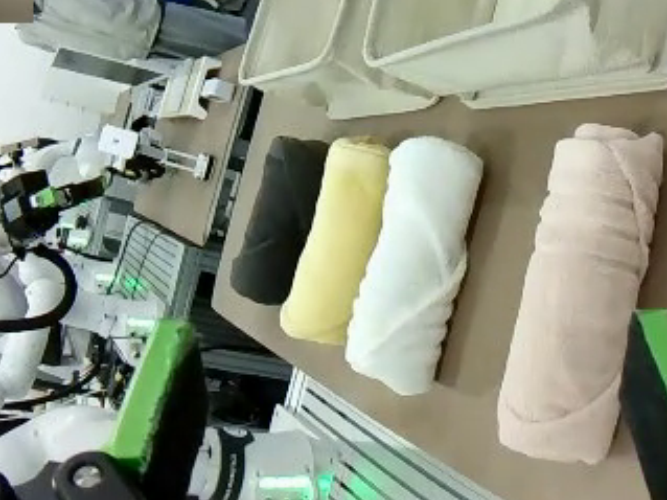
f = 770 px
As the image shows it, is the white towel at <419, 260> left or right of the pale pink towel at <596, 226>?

left

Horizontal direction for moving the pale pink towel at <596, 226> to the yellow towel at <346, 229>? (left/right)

left

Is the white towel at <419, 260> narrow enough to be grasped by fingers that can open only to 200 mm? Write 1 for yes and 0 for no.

1

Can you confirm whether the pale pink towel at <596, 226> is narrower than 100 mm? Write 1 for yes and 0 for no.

1

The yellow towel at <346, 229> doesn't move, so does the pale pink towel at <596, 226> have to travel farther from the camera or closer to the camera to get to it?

farther

